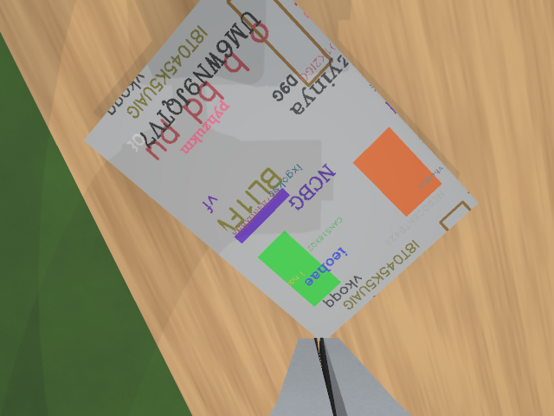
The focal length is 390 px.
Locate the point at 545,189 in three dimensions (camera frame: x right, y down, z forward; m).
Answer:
(0.164, -0.011, 0.240)

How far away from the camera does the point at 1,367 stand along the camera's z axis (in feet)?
0.838

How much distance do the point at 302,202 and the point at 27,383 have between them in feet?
0.742

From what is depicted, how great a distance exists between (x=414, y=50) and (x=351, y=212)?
95mm

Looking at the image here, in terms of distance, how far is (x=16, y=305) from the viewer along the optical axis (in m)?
0.244

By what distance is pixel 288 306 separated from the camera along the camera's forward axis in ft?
0.733

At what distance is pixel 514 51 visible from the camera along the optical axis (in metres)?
0.217

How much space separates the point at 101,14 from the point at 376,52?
0.148 meters

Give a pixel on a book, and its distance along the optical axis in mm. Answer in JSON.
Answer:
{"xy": [281, 159], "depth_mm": 200}

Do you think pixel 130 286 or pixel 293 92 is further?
pixel 130 286

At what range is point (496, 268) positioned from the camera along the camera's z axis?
0.252 meters

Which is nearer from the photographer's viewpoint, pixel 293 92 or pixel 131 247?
pixel 293 92

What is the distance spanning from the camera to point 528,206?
24.2 cm

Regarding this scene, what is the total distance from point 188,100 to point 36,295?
0.162 metres

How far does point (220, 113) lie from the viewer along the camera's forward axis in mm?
193

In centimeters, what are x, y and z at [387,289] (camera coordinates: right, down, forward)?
(7.2, 5.2, 25.2)

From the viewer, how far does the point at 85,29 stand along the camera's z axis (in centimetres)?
20.2

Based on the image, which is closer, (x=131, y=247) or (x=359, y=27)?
(x=359, y=27)
